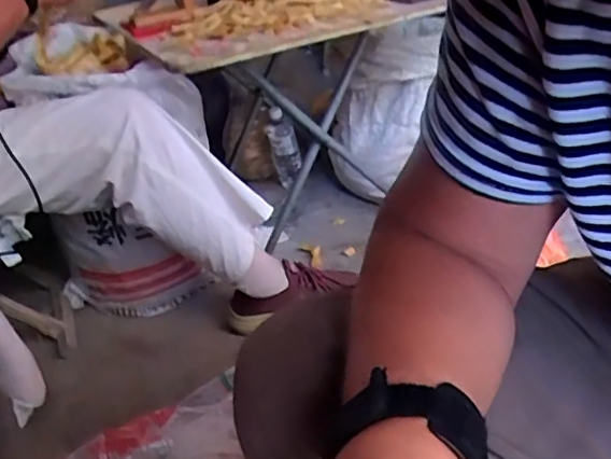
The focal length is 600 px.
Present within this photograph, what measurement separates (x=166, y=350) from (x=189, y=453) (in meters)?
0.525

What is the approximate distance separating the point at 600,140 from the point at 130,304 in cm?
95.0

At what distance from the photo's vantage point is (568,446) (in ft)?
1.174

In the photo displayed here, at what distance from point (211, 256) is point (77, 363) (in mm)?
300

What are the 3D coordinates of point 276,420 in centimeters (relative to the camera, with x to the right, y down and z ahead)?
(-1.6, 11.0, 34.7)

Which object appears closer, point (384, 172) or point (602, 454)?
point (602, 454)

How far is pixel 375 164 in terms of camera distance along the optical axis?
1.288 meters

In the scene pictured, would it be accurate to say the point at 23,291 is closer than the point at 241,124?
Yes

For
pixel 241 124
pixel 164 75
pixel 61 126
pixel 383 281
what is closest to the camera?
pixel 383 281

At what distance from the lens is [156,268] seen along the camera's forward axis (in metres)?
1.034

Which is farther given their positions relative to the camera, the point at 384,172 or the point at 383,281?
the point at 384,172

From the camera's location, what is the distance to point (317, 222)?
1.338 meters

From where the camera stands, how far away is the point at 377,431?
0.235 metres

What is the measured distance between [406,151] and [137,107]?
0.589m

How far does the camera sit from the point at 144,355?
102.0 centimetres

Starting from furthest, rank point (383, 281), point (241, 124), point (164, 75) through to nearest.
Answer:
point (241, 124), point (164, 75), point (383, 281)

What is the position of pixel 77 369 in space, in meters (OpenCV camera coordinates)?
(-0.376, 0.230, 0.991)

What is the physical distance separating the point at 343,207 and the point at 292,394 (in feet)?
3.558

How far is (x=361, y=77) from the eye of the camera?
1.193 m

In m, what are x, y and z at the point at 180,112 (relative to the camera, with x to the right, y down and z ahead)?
(-0.212, -0.197, 1.013)

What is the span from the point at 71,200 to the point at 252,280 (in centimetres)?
30.5

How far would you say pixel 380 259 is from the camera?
0.343m

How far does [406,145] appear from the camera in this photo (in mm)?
1218
